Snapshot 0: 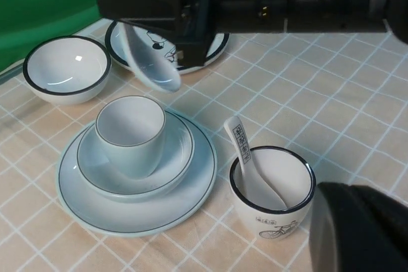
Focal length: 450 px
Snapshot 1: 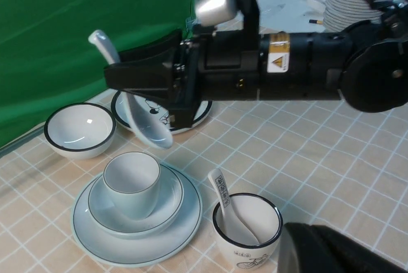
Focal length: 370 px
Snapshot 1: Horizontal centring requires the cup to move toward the right.
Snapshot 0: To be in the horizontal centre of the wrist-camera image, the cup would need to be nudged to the right.
